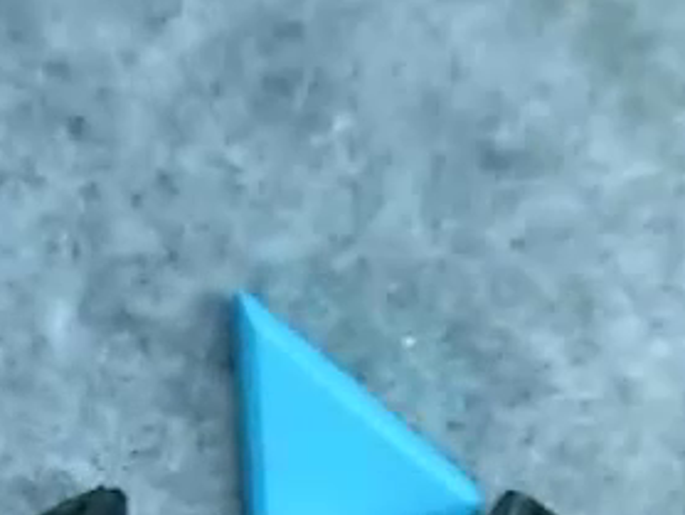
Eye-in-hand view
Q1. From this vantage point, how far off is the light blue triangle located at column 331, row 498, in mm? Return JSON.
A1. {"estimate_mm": 117}

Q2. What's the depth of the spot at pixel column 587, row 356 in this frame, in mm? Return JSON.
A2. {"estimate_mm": 123}

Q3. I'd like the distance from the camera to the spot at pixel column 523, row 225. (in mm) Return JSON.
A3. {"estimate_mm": 119}

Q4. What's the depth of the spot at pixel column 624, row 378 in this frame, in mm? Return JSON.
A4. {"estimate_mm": 124}

